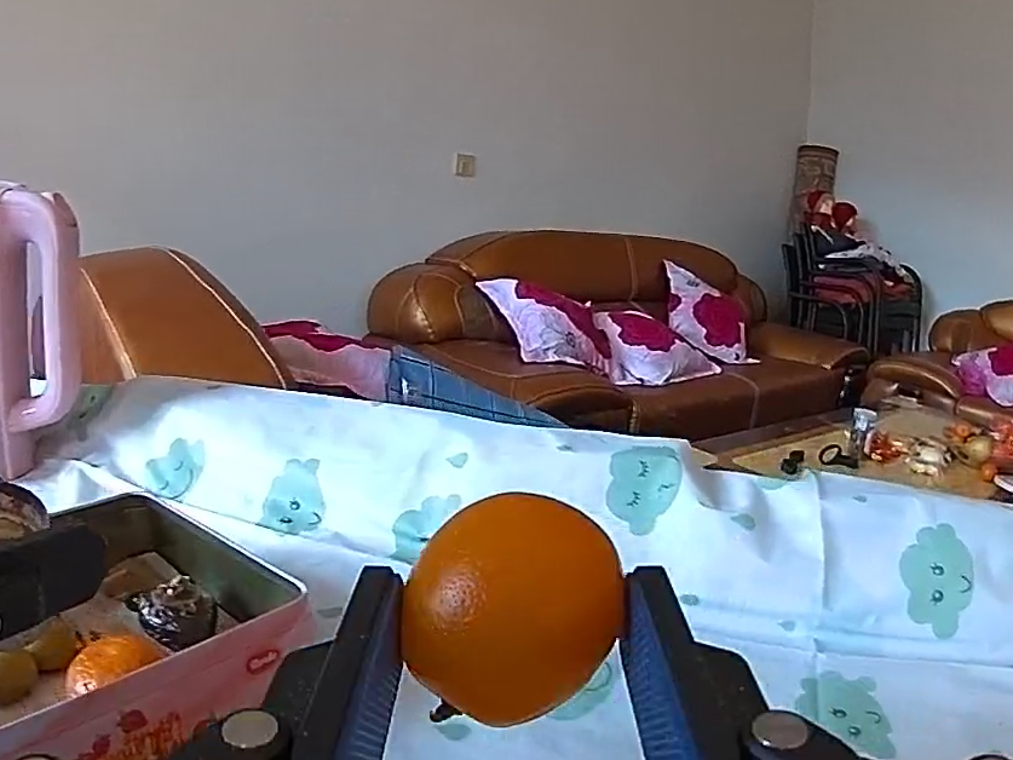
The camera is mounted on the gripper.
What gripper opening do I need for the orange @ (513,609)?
Looks like 1.3 inches.
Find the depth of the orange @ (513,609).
Roughly 4.1 inches.
